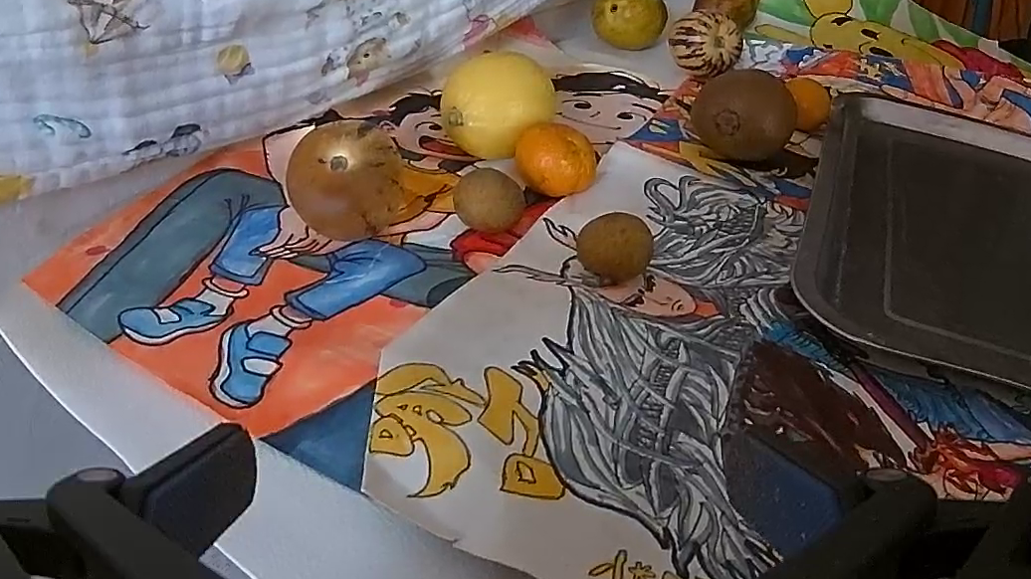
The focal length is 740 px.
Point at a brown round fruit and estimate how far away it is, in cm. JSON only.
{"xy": [345, 178], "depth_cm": 28.7}
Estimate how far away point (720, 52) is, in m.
0.490
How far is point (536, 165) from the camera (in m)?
0.339
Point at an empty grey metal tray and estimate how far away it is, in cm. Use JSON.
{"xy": [981, 260], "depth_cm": 31.3}
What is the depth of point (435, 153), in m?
0.384
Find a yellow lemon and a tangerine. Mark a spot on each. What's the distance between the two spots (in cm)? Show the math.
Yellow lemon: pixel (496, 105), depth ≈ 34.9 cm
Tangerine: pixel (557, 159), depth ≈ 33.7 cm
Difference in the image plane ≈ 3.9 cm
Depth difference = 34.9 - 33.7 = 1.2 cm
Straight-line distance = sqrt(difference in the image plane^2 + depth difference^2) = sqrt(3.9^2 + 1.2^2) = 4.1 cm
